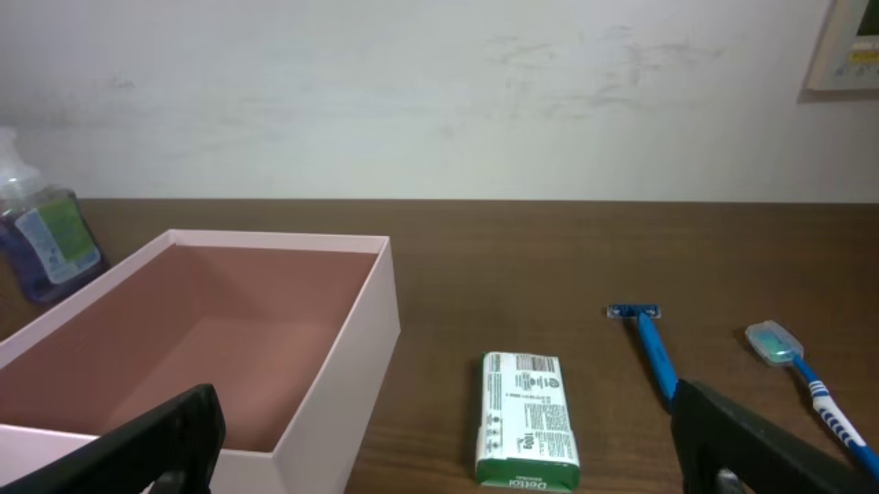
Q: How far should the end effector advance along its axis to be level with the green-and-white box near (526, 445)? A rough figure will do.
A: 11 cm.
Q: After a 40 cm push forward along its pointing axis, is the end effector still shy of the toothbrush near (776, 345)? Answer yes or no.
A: No.
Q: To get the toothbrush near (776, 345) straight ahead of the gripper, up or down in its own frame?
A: Down.
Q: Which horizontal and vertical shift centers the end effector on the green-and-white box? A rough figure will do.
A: Right by 5 cm / down by 13 cm.
